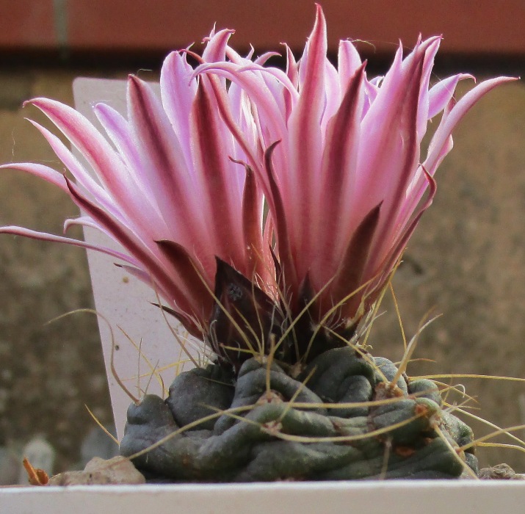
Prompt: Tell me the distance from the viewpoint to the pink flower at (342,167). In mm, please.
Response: 121 mm

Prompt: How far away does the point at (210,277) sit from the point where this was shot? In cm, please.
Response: 12.9 cm

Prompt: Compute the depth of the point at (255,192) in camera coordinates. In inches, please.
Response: 5.0 in

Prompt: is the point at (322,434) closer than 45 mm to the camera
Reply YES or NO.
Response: NO

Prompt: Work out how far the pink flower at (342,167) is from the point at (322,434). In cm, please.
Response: 3.3 cm

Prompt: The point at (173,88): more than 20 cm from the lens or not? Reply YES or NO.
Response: NO

